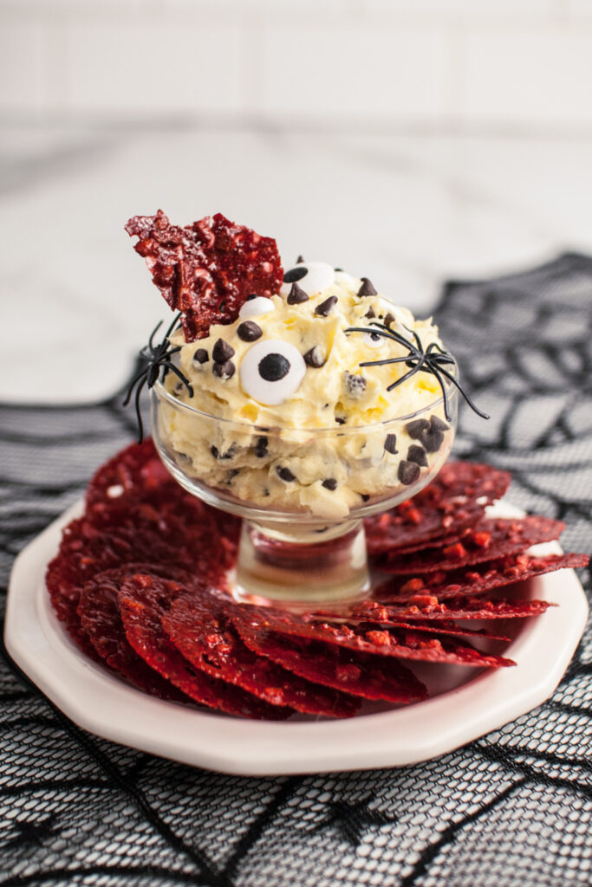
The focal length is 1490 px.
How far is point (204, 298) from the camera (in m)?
0.510
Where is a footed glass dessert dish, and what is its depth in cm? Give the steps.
Location: (302, 488)
Opposite edges: (178, 481), (431, 481)
Span in pixels = 431 − 178 = 253 px
Actual span ≈ 8.4 cm
Distance from the camera = focal length × actual span ÷ span in pixels = 1490 × 8.4 ÷ 253 = 49.5 cm
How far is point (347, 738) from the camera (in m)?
0.451
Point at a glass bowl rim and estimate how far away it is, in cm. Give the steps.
Location: (294, 428)
Opposite edges: (150, 393), (456, 393)
Span in pixels = 456 − 150 = 306 px
Actual span ≈ 10.2 cm
Distance from the camera = focal length × actual span ÷ span in pixels = 1490 × 10.2 ÷ 306 = 49.7 cm
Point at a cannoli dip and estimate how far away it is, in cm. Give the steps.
Location: (308, 400)
Opposite edges: (159, 416), (439, 386)
Span in pixels = √((439 − 159)² + (416 − 386)²) = 282 px
Actual span ≈ 9.2 cm
Distance from the camera = focal length × actual span ÷ span in pixels = 1490 × 9.2 ÷ 282 = 48.6 cm
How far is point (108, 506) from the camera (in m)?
0.572
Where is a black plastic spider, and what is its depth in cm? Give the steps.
Location: (418, 361)
Opposite edges: (348, 327), (487, 416)
Span in pixels = √((487 − 348)² + (416 − 327)²) = 165 px
Actual span ≈ 5.5 cm
Distance from the camera = focal length × actual span ÷ span in pixels = 1490 × 5.5 ÷ 165 = 49.7 cm
